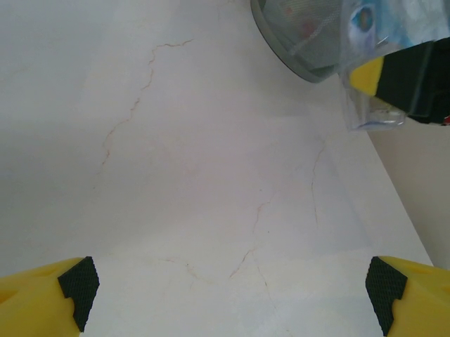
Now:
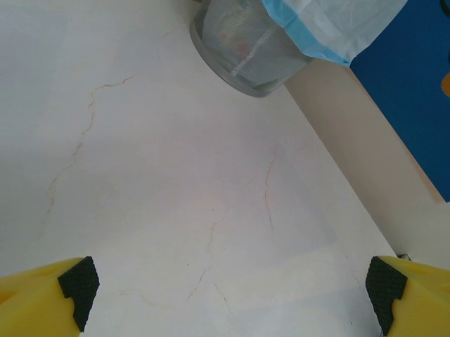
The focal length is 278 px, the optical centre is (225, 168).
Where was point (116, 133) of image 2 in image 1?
[173, 94]
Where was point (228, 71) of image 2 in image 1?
[286, 50]
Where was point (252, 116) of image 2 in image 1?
[304, 100]
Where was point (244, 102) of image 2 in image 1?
[297, 85]
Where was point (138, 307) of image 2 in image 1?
[182, 276]
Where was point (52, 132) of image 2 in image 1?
[112, 83]
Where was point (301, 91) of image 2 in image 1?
hidden
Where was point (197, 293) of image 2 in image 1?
[239, 272]
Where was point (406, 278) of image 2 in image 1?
on the gripper
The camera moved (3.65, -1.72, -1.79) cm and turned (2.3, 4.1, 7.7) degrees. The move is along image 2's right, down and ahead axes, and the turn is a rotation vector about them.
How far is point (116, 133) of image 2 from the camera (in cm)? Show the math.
Same point in image 1: (173, 94)
Lens distortion: small
With the camera's turn undone = (173, 94) rotated by (-2.3, -4.1, -7.7) degrees = (144, 114)
Parallax in x = 144 − 116 = 28 px
Pixels from centre = 144 − 225 = -81 px
Depth = (focal length × move right − pixels from centre × move ahead) ÷ parallax = (278 × 3.65 − (-81) × (-1.79)) ÷ 28 = (1014.7 − 144.99) ÷ 28 = 869.71 ÷ 28 = 31.1 cm
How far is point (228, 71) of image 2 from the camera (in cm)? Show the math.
Same point in image 1: (286, 50)
Lens distortion: small
With the camera's turn undone = (286, 50) rotated by (-2.3, -4.1, -7.7) degrees = (250, 59)
Parallax in x = 250 − 228 = 22 px
Pixels from centre = 250 − 225 = 25 px
Depth = (focal length × move right − pixels from centre × move ahead) ÷ parallax = (278 × 3.65 − 25 × (-1.79)) ÷ 22 = (1014.7 − (-44.75)) ÷ 22 = 1059.45 ÷ 22 = 48.2 cm
